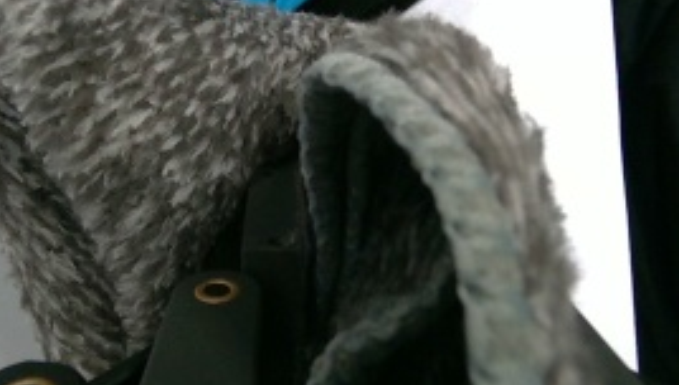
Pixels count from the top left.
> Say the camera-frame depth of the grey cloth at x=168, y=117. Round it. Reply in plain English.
Relative to the camera, the grey cloth at x=168, y=117 sits at a depth of 3 in.
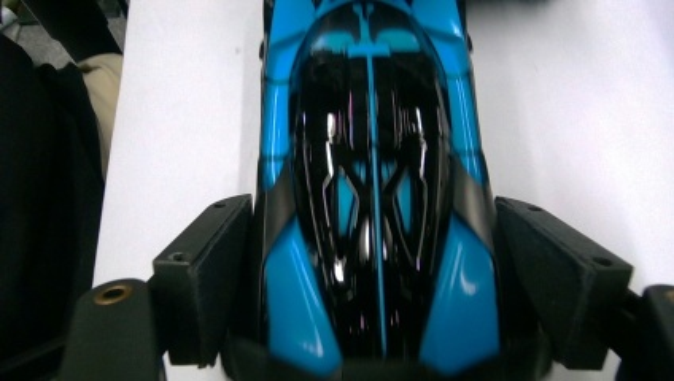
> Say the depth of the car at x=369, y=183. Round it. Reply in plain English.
Relative to the camera, the car at x=369, y=183 sits at a depth of 3 in.
